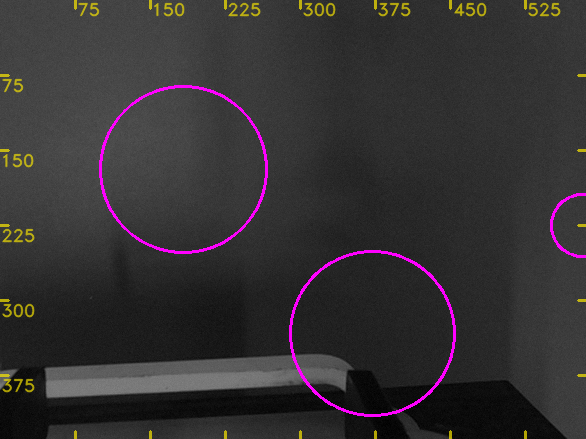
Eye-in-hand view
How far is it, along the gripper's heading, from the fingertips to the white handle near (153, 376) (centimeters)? 3.7 cm.
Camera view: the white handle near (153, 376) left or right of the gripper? Left.
